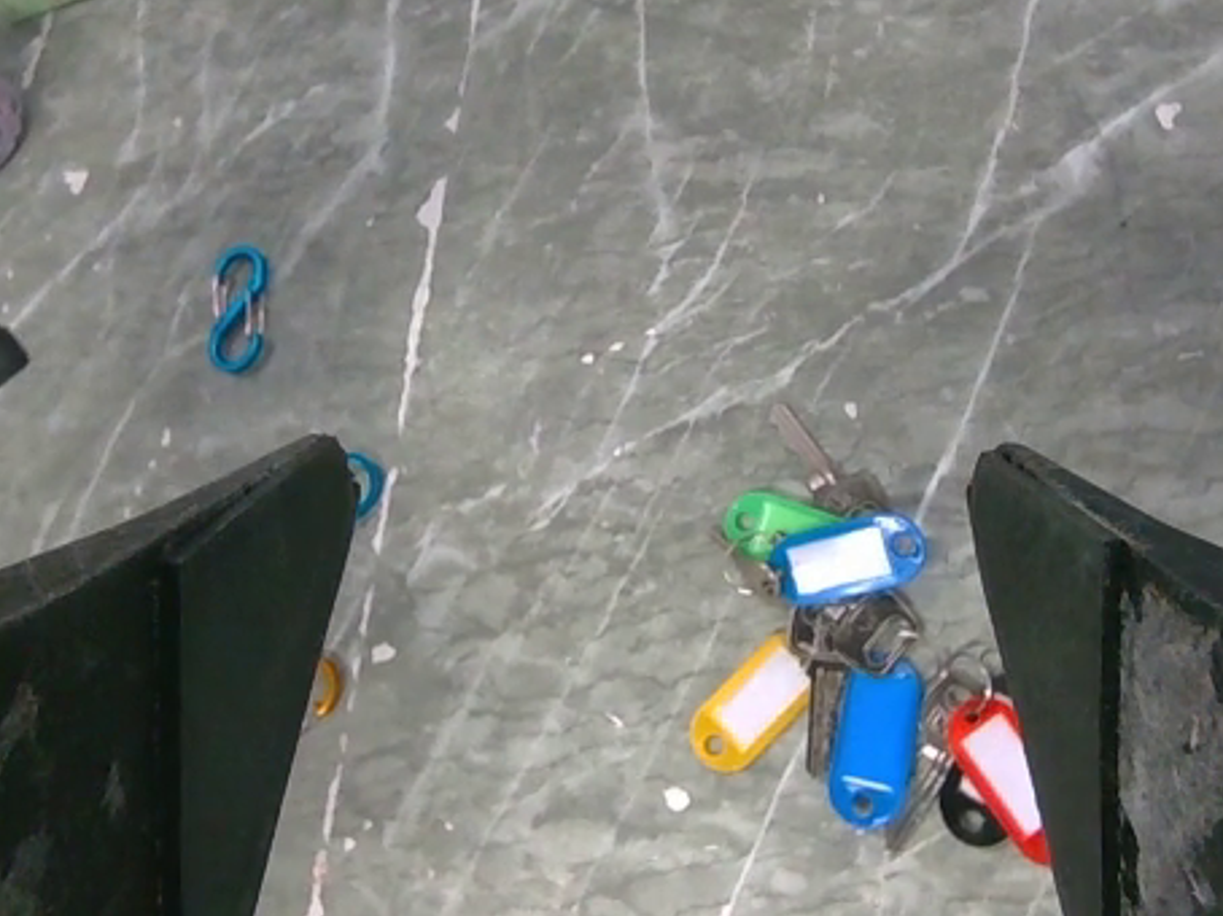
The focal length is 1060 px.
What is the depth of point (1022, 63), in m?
0.36
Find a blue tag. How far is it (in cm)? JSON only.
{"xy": [874, 553], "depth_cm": 31.2}
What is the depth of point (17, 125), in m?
0.47
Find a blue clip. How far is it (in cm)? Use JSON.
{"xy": [238, 303], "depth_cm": 41.2}
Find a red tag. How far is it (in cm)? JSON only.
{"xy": [987, 742], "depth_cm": 29.6}
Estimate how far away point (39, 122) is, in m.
0.47
